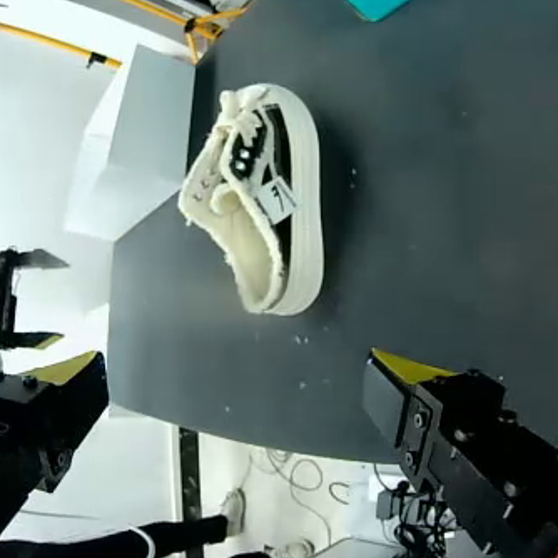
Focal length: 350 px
Input: Please check if the shoe @ 253,187's width goes beyond 300 mm. Return a boolean.
Output: false
